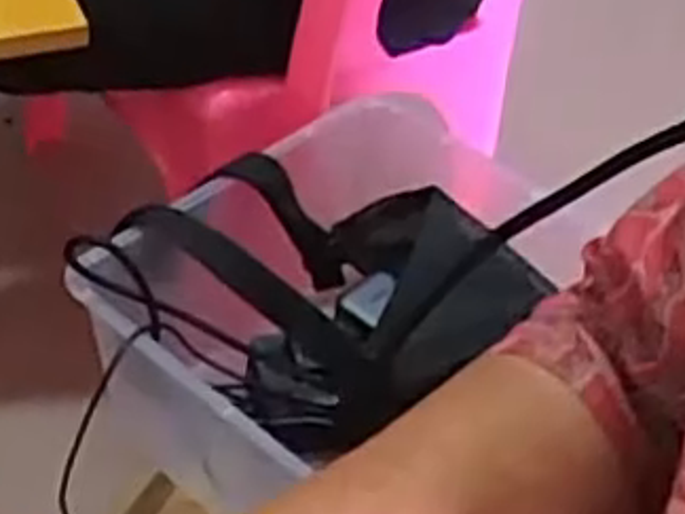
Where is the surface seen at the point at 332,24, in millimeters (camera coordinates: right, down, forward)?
(-8, -182, 1001)

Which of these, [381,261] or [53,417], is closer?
[381,261]

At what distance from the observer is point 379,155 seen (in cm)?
92.0

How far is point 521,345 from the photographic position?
0.442m

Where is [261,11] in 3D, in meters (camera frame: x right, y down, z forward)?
(-0.071, -0.212, 1.100)

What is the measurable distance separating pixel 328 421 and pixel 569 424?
1.400 feet

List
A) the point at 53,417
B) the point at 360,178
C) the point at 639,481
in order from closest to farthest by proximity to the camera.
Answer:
the point at 639,481 → the point at 360,178 → the point at 53,417

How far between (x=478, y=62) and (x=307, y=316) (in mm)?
384

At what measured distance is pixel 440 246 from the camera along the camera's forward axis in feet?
3.151

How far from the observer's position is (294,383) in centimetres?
83.3

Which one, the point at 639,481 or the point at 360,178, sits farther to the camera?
the point at 360,178

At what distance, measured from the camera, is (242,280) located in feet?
2.712

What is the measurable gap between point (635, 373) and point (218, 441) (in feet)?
1.200

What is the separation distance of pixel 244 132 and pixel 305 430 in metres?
0.329

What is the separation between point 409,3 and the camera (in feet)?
3.591

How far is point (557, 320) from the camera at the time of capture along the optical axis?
45.0cm

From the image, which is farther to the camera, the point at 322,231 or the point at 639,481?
the point at 322,231

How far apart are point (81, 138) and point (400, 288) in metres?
0.633

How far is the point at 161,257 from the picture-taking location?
0.808 metres

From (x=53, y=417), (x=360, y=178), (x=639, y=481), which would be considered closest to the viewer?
(x=639, y=481)

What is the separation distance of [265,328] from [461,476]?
0.448 metres

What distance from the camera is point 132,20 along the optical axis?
1.107 m

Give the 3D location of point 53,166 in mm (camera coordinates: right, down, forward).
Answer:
(-340, -108, 1472)
